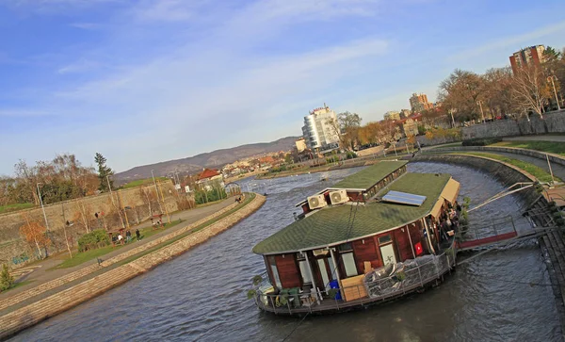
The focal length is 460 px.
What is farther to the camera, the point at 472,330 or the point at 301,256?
the point at 301,256

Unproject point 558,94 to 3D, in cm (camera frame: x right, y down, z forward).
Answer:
(4645, -1282, 7706)

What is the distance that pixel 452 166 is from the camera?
231ft

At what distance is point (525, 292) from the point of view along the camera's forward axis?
1786 centimetres

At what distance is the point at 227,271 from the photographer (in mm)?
33781

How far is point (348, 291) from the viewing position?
18688mm

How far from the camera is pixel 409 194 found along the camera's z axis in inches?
1014

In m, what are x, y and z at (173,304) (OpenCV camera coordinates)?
(-6.77, 8.32, 28.55)

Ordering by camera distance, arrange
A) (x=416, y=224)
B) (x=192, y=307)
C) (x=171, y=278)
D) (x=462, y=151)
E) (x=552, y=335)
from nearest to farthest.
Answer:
(x=552, y=335) → (x=416, y=224) → (x=192, y=307) → (x=171, y=278) → (x=462, y=151)

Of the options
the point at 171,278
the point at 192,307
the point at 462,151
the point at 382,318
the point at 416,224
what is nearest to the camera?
the point at 382,318

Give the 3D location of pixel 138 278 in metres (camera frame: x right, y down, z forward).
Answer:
(-12.08, 9.03, 38.56)

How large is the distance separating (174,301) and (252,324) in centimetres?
944

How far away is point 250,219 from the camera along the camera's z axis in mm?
60781

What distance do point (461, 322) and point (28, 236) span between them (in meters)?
48.7

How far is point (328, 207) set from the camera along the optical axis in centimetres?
2345

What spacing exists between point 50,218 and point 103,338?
141ft

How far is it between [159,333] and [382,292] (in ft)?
40.7

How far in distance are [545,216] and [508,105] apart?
197 feet

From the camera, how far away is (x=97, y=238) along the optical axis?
5300 centimetres

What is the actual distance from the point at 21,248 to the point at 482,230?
1867 inches

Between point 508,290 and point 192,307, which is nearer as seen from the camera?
point 508,290

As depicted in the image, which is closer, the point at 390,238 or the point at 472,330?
the point at 472,330

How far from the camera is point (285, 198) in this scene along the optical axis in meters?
78.0
